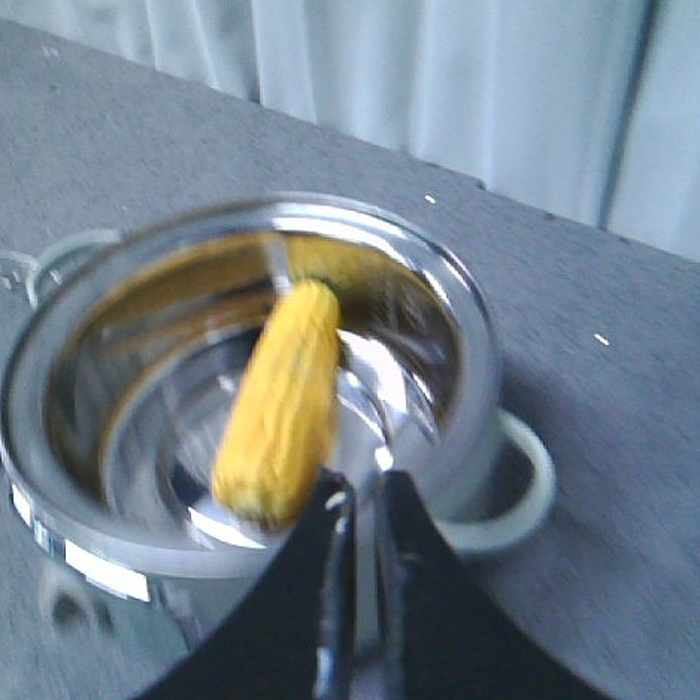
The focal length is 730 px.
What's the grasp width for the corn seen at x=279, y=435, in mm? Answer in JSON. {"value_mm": 53}
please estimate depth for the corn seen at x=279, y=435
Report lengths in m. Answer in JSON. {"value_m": 0.360}
